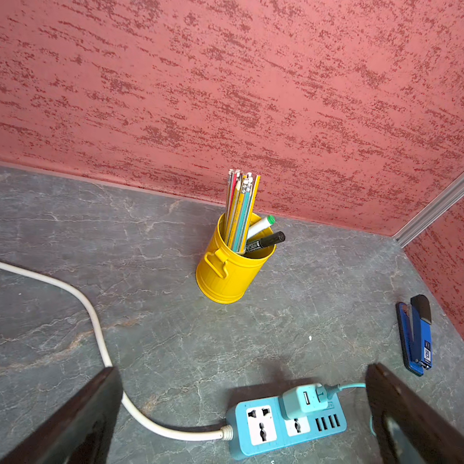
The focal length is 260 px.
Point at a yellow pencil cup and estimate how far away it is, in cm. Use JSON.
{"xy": [226, 271], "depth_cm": 36.7}
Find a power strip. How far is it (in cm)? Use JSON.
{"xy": [264, 432], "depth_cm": 30.5}
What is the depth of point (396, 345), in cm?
52.4
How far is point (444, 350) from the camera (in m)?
0.575
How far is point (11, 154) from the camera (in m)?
0.450
